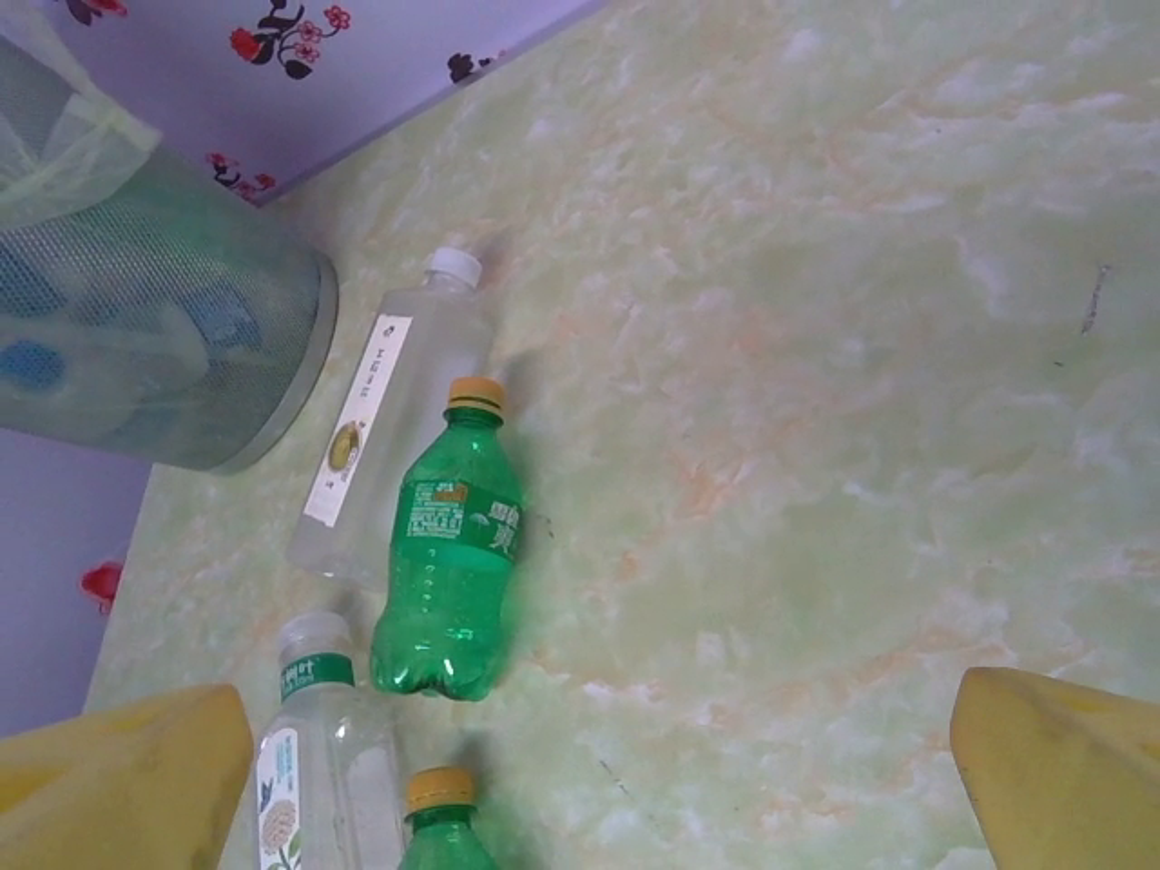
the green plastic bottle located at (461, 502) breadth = 0.06 meters
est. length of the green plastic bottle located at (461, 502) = 0.16 meters
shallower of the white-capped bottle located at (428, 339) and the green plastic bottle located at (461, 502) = The green plastic bottle
